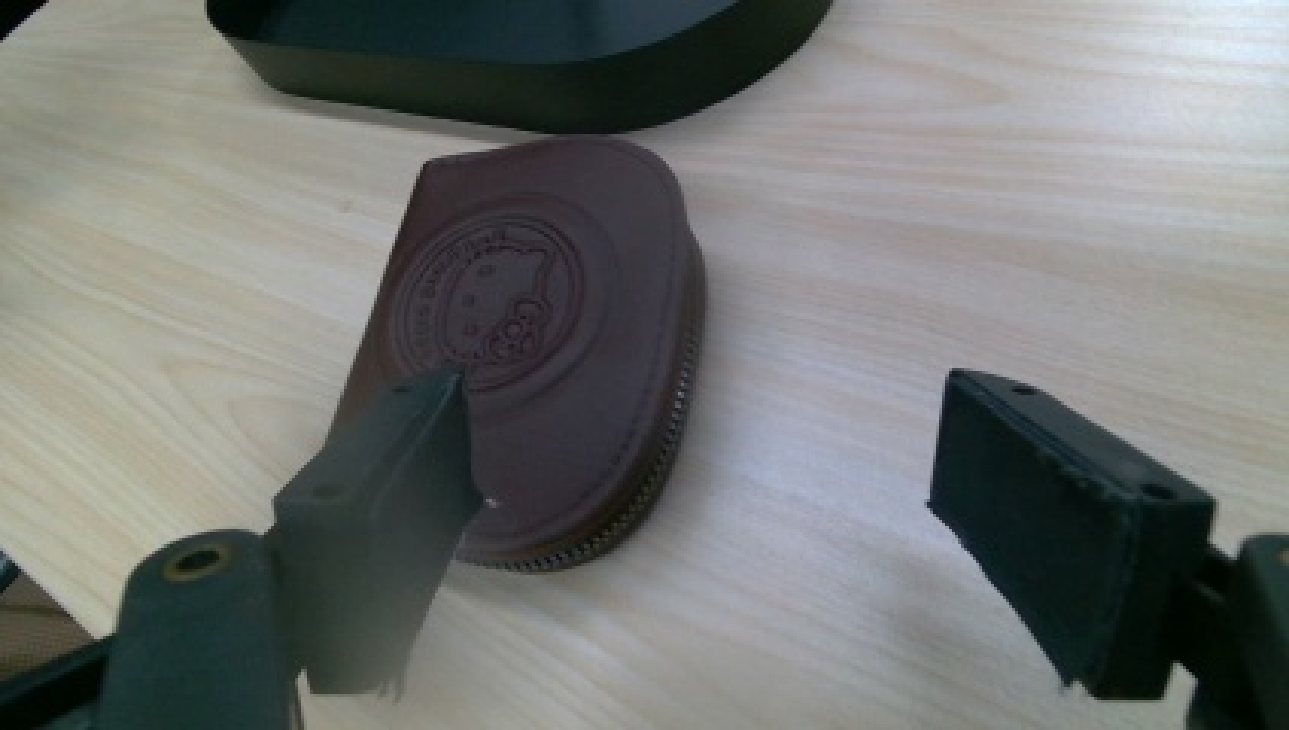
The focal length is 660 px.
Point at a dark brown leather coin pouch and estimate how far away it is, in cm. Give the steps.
Pixel: (542, 293)
Opposite edges: (464, 559), (604, 141)
Span in pixels = √((604 − 464)² + (559 − 141)²) = 441 px
True span ≈ 10.8 cm
Distance from the camera = focal length × true span ÷ span in pixels = 660 × 10.8 ÷ 441 = 16.2 cm
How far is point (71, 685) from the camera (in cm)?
5.6
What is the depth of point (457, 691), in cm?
14.7
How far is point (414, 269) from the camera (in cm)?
17.0
